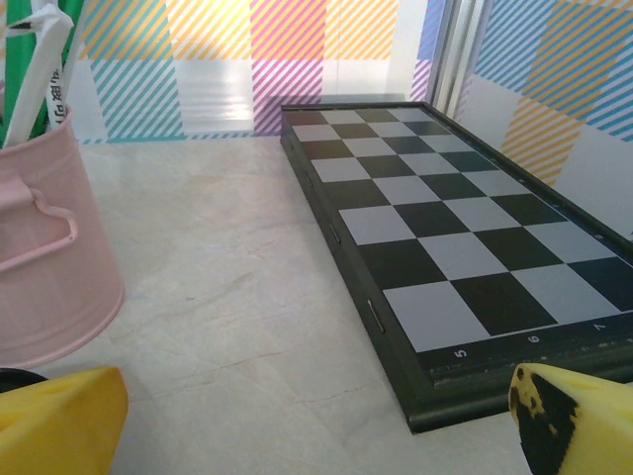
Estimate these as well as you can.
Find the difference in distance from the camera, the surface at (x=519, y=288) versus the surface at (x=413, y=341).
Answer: Just about 3.3 cm.
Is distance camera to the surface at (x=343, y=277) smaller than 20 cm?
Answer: No
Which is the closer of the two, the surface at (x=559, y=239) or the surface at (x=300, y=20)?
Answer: The surface at (x=559, y=239) is nearer.
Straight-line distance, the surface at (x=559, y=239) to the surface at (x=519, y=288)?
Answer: Around 6.8 cm, point to point.
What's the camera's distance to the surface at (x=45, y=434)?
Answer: I'd say 6.7 cm.
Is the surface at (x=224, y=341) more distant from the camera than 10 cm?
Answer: Yes
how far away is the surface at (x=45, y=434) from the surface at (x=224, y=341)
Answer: 15.8 cm or so.
